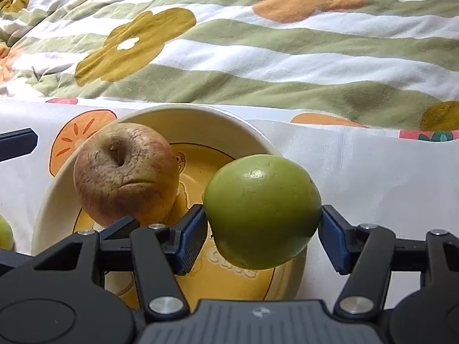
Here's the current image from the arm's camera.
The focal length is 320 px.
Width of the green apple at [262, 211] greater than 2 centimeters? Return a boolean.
true
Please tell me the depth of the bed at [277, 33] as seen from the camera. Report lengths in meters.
0.593 meters
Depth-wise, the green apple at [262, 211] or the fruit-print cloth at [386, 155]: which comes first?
the green apple
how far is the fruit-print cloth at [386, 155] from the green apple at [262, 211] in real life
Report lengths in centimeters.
13.8 centimeters
